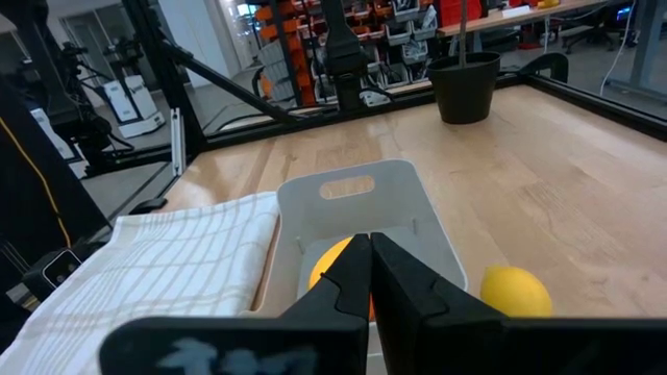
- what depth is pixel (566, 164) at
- 0.412m.
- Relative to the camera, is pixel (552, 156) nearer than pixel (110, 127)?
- Yes.
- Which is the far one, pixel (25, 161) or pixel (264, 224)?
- Pixel (25, 161).
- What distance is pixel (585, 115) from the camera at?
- 0.520m.
